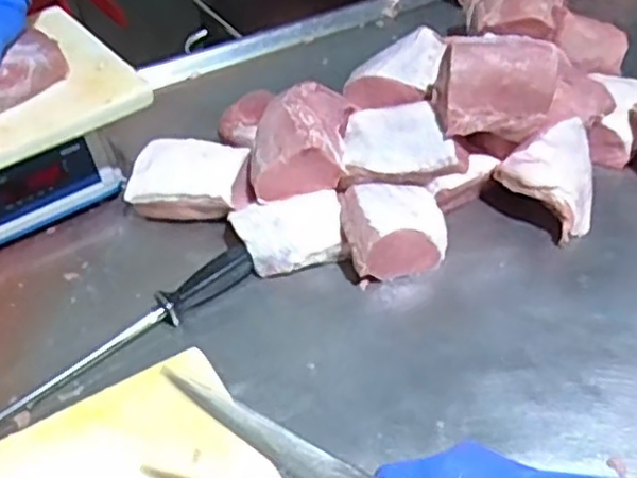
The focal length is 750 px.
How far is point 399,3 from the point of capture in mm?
1479

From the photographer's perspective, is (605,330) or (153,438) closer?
(153,438)

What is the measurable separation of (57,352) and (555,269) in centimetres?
59.2

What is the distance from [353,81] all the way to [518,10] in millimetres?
336

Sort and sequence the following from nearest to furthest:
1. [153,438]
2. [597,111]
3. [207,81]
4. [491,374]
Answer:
[153,438] < [491,374] < [597,111] < [207,81]

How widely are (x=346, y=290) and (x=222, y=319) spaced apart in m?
0.16

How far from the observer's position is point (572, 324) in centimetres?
82.8

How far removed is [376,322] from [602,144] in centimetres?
42.4

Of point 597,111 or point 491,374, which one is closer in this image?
point 491,374

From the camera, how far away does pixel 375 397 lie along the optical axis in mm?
771

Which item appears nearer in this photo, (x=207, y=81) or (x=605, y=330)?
(x=605, y=330)

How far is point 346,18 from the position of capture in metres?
1.46

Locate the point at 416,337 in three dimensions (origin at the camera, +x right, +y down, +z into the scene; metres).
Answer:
(0.109, 0.109, 0.834)

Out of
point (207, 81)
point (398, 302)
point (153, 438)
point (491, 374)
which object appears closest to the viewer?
point (153, 438)

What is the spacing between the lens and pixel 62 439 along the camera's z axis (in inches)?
22.91

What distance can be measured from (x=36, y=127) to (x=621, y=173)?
765 millimetres

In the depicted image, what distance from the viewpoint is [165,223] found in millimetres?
1012

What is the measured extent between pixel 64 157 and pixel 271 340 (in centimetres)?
40.1

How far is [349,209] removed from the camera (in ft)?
2.95

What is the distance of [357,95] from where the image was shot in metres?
1.06

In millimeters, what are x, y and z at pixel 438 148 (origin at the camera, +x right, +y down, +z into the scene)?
(147, -111, 919)

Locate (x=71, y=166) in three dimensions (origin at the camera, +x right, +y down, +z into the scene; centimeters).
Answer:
(-33.3, -9.8, 100.5)

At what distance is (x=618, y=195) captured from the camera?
0.99 m
